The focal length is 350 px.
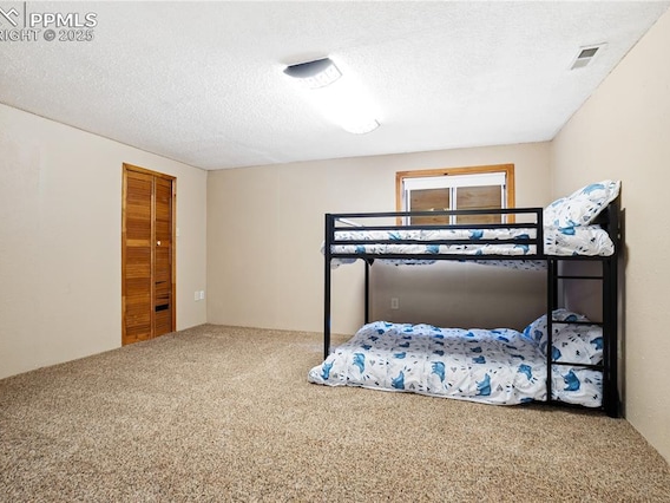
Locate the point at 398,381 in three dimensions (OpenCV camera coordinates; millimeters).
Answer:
(434, 902, 2443)

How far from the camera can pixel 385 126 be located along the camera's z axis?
10.3 ft

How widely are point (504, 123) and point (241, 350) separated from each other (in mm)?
3190

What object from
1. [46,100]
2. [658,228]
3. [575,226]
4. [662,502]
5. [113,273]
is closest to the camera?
[662,502]

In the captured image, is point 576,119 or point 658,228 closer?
point 658,228

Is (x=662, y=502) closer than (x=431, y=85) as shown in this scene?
Yes

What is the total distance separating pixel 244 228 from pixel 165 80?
2.45 m

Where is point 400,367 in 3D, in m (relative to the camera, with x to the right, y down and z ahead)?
(0.45, 0.81, 2.46)

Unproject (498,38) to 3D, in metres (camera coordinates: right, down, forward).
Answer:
(0.84, -1.10, 1.84)

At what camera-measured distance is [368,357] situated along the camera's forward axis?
2569 mm

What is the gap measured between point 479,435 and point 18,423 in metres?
2.52

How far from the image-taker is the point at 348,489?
142cm

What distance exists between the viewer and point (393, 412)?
83.7 inches

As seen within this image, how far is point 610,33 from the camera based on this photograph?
1.80 m

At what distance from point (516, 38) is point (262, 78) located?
57.2 inches

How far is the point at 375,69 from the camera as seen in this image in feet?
7.00

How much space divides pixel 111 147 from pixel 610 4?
12.8 feet

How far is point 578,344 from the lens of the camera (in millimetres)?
2209

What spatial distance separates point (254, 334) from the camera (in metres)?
4.11

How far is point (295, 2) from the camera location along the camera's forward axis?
60.9 inches

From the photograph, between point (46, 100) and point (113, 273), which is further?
point (113, 273)

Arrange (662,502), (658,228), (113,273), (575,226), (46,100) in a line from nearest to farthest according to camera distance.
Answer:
(662,502) → (658,228) → (575,226) → (46,100) → (113,273)

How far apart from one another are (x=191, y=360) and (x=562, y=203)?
315 centimetres
